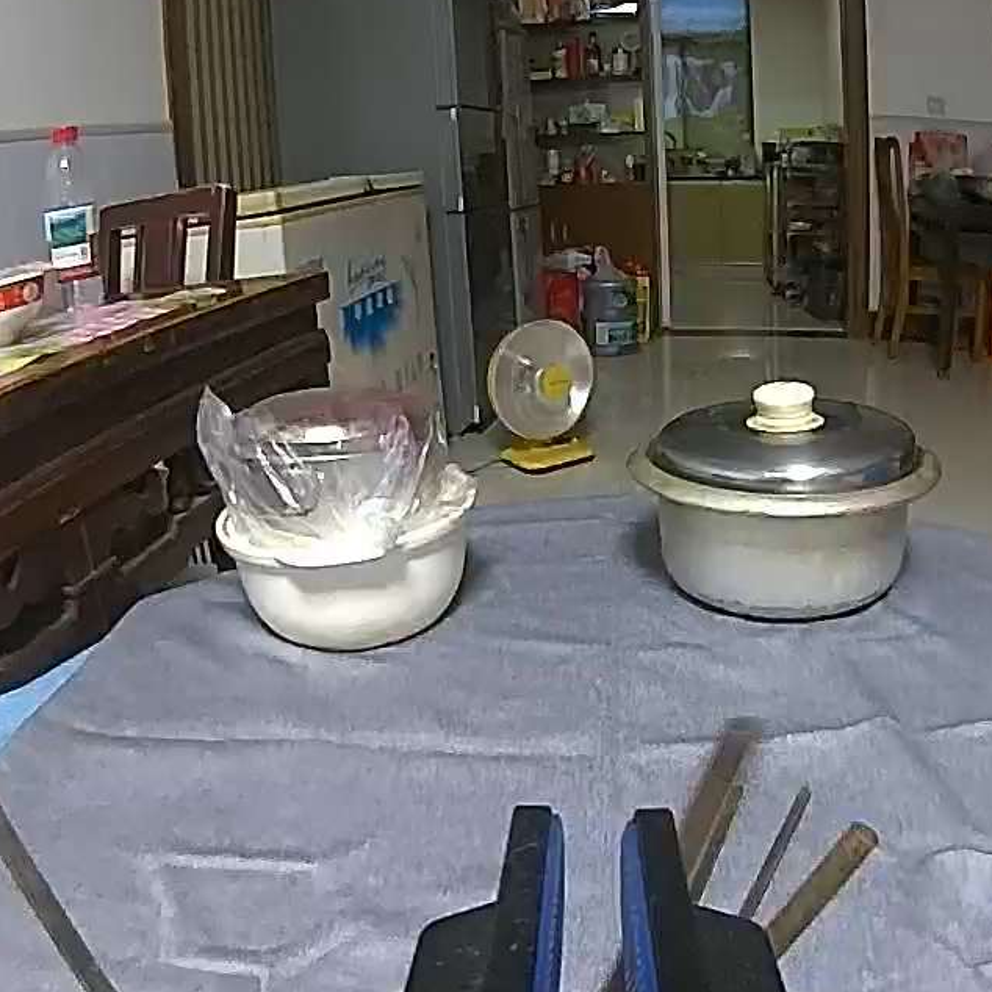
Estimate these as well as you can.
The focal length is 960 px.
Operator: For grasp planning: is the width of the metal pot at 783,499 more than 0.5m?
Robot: No
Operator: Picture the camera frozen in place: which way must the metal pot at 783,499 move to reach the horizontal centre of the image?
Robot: left
